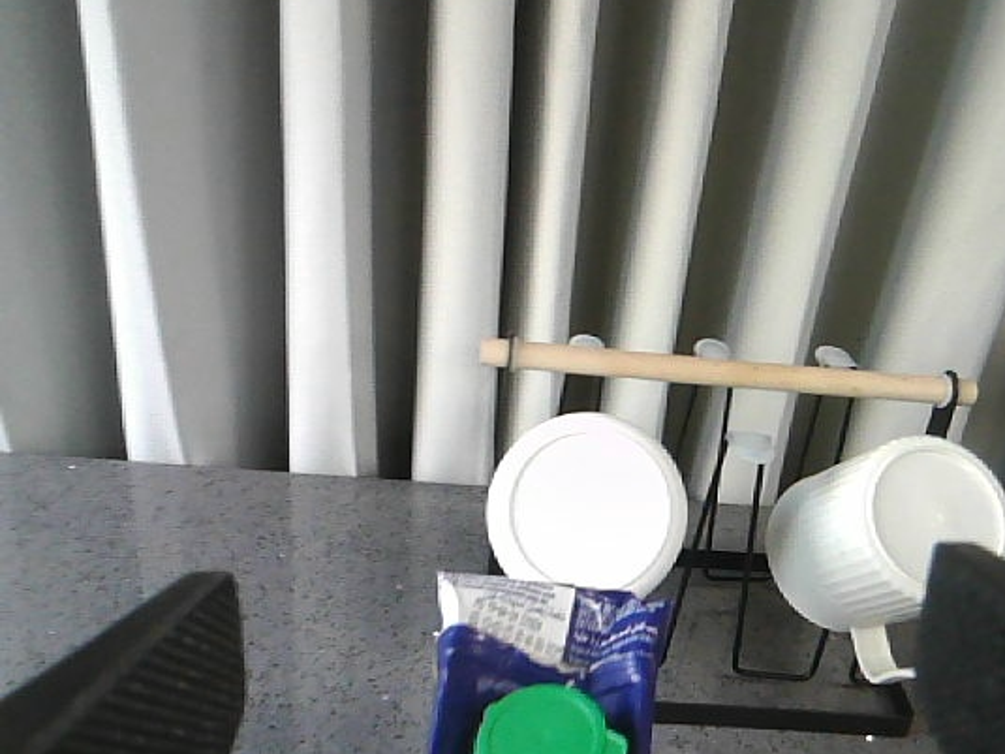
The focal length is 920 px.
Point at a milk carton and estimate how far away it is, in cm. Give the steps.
Pixel: (543, 739)
Edge pixels: (433, 725), (649, 740)
Size in pixels = sqrt((649 - 433)^2 + (740 - 725)^2) = 217 px
True size: about 5.2 cm
Distance = focal length * true size / size in pixels = 920 * 5.2 / 217 = 22.0 cm
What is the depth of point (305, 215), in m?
0.55
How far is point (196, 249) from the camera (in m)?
0.56
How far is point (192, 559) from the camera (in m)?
0.55
